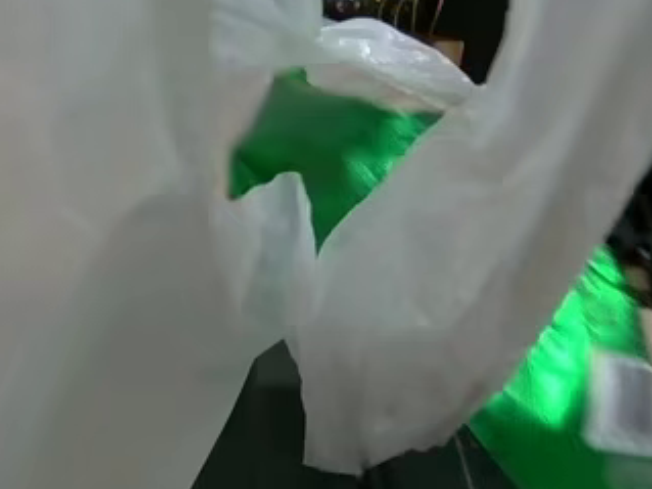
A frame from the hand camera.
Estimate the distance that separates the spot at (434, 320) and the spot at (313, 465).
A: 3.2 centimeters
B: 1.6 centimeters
B

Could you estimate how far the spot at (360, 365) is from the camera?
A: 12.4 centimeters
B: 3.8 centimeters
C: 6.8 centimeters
C

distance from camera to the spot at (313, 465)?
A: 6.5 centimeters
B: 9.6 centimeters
A

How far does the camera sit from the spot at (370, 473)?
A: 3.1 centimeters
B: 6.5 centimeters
B

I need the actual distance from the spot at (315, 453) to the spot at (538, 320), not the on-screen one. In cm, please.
2.2 centimeters

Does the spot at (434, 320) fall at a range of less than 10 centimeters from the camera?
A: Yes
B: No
A

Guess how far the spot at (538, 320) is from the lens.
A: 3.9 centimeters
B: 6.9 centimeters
B

